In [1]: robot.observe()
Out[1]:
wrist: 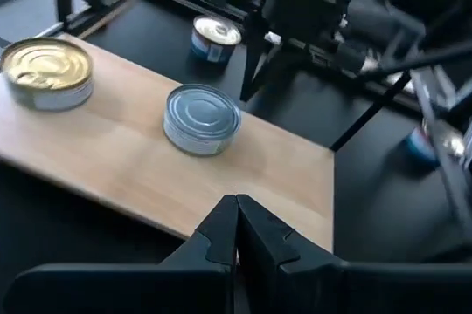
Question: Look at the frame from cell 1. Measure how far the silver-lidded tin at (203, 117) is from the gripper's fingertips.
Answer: 21.8 centimeters

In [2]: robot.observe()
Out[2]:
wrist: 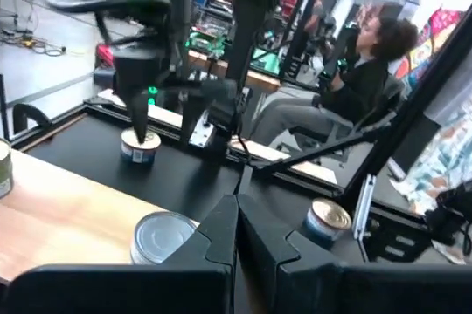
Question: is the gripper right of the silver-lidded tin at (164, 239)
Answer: Yes

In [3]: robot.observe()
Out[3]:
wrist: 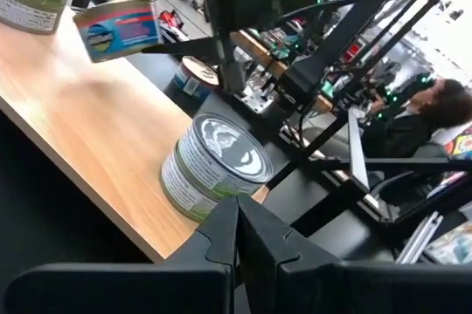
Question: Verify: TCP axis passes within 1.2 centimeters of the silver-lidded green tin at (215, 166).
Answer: No

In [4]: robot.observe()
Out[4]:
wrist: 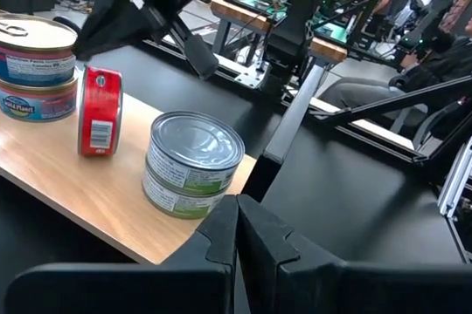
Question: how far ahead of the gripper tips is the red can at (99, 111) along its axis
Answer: 14.3 centimeters

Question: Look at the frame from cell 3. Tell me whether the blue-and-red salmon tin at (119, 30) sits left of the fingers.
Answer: Yes

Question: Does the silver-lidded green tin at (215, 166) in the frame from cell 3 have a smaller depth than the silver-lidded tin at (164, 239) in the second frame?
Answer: Yes

